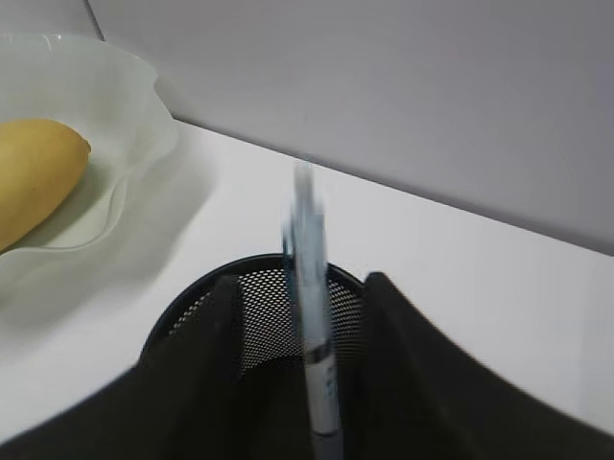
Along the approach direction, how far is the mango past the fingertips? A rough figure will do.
171 mm.
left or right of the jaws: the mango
Left.
